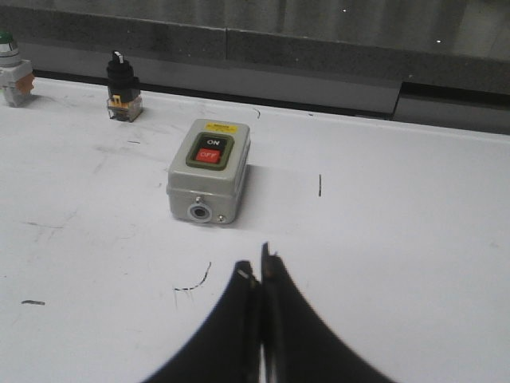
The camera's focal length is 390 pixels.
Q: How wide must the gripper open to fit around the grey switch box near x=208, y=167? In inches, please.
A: 2.6 in
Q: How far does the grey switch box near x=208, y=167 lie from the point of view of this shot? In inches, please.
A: 12.4 in
